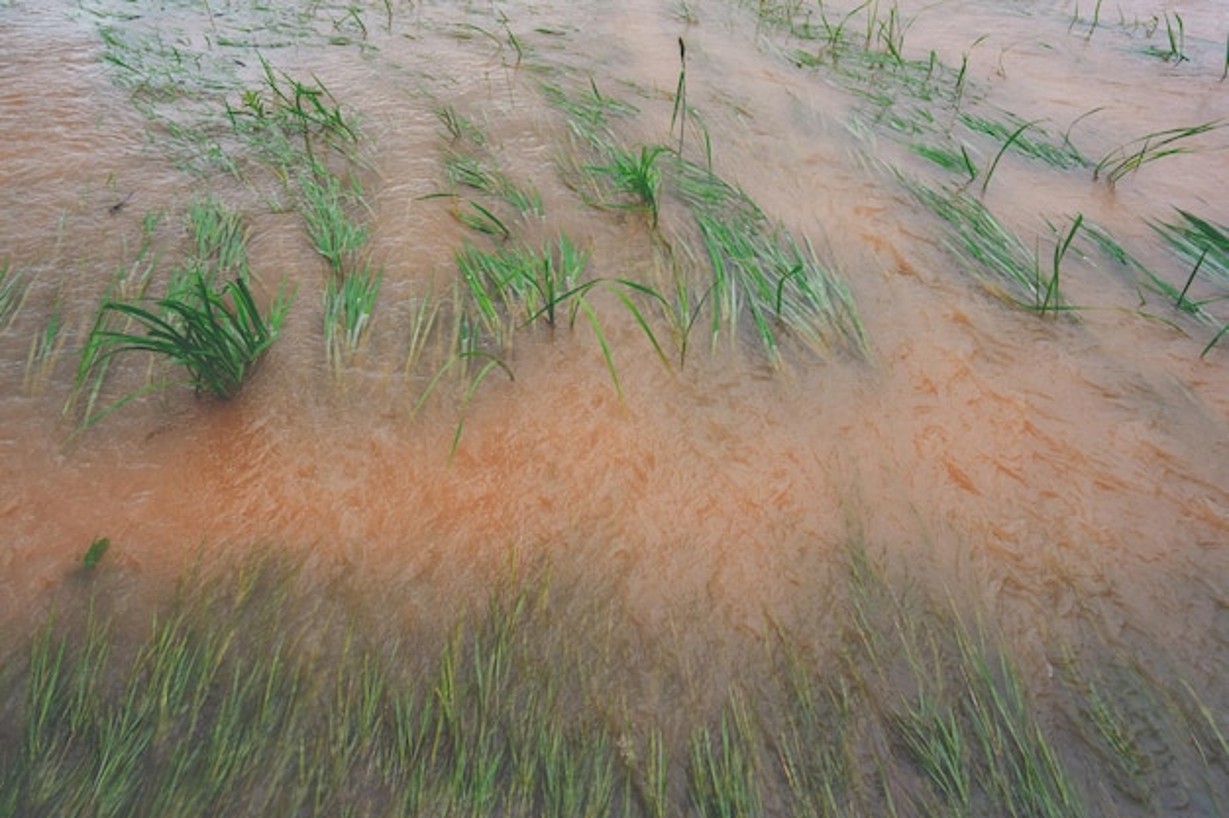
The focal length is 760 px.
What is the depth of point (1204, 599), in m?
1.58
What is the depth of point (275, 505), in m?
1.66
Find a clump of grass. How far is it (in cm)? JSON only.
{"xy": [199, 332], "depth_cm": 175.2}
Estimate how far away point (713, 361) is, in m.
2.08
